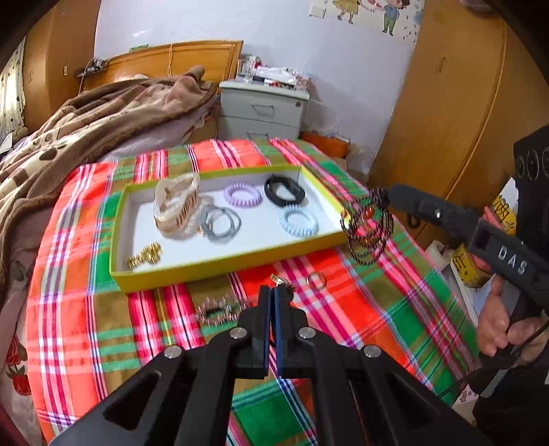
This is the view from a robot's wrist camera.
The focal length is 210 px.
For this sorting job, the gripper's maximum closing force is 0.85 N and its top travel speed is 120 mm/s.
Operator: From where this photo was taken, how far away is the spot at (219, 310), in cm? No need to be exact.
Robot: 18 centimetres.
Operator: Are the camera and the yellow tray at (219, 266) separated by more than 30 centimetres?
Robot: No.
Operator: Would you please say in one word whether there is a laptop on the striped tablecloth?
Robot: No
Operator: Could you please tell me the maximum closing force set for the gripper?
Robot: 0.85 N
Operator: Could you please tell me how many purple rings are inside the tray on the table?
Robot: One
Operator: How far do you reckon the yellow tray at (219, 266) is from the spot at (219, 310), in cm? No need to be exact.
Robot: 4 centimetres.
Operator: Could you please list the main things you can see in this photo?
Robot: Tray, coiled rings, bracelets, striped tablecloth, bed, blanket, drawer unit, gripper, hand
